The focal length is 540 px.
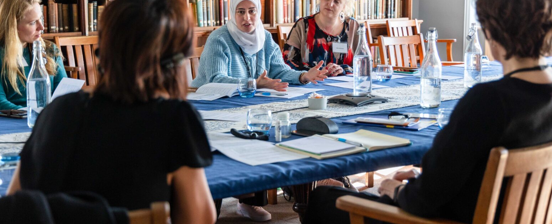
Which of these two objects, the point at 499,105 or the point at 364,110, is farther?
the point at 364,110

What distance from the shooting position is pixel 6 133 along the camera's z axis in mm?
1673

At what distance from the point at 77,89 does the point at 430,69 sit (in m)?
1.37

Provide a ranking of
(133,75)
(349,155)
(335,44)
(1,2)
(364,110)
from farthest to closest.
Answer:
(335,44) → (1,2) → (364,110) → (349,155) → (133,75)

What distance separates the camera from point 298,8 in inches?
200

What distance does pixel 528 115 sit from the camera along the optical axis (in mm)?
1077

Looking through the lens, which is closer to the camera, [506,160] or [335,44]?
[506,160]

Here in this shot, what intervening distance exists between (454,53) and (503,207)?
17.2 feet

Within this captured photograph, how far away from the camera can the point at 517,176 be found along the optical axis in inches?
41.2

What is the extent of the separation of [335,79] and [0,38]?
1.64 metres

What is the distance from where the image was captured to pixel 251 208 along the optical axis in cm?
258

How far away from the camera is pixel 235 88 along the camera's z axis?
93.6 inches

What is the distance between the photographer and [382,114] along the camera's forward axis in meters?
1.94

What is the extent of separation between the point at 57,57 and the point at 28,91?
0.96 meters

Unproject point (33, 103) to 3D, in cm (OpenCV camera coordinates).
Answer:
(-81, -3, 180)

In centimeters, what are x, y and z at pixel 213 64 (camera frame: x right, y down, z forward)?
(-31, -24, 274)

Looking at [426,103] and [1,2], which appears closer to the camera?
[426,103]

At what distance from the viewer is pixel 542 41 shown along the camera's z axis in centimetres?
115

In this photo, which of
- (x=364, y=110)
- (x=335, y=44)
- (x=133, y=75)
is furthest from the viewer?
(x=335, y=44)

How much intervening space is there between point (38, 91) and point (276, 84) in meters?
1.05

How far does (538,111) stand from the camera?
109 centimetres

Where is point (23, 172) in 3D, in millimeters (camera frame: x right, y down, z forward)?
(-464, 112, 999)

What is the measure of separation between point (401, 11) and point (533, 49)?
5092 millimetres
